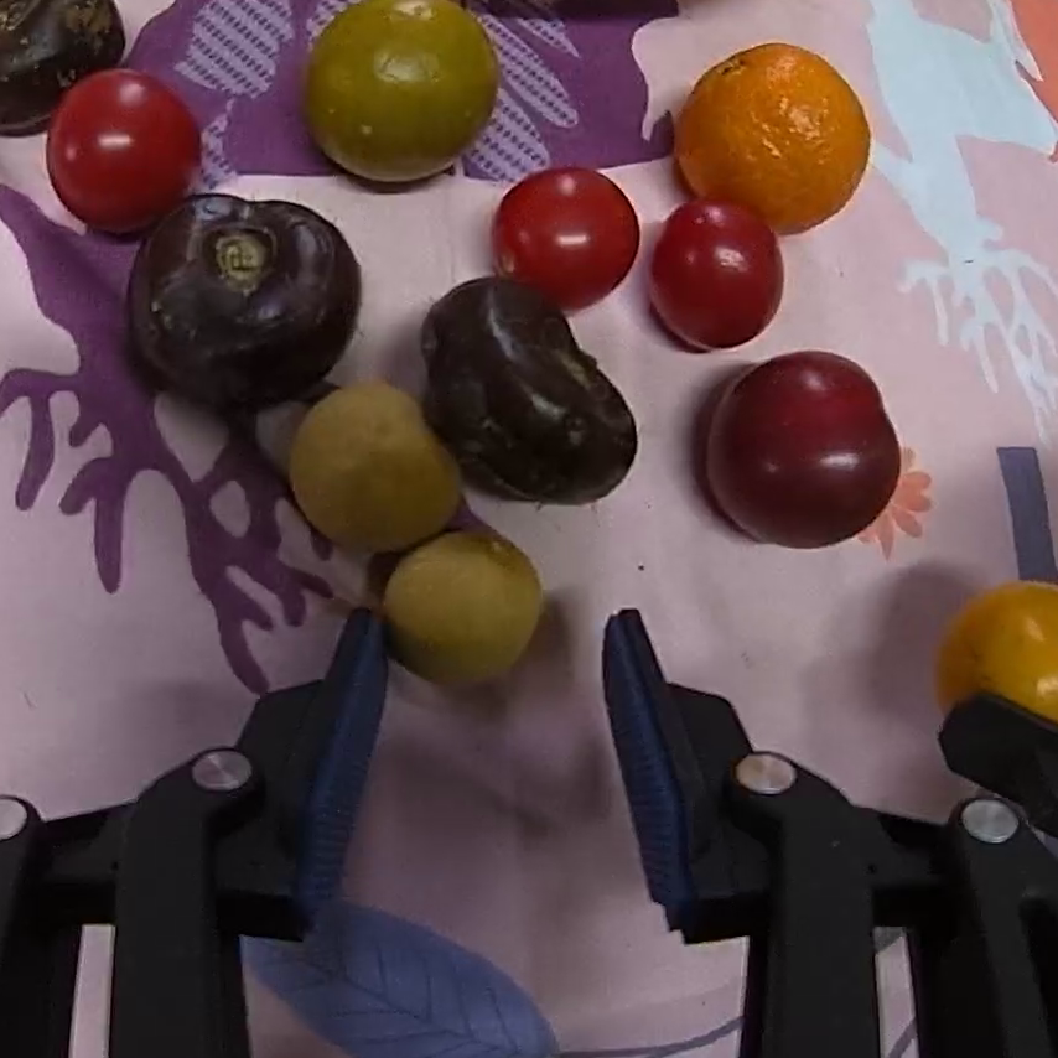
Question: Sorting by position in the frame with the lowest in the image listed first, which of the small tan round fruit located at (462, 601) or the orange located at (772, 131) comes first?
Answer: the small tan round fruit

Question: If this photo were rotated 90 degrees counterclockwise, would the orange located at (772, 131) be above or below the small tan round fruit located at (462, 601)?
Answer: above

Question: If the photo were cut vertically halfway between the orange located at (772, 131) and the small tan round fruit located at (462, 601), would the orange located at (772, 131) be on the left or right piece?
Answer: right

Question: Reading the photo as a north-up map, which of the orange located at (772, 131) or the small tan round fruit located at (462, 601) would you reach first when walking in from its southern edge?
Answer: the small tan round fruit

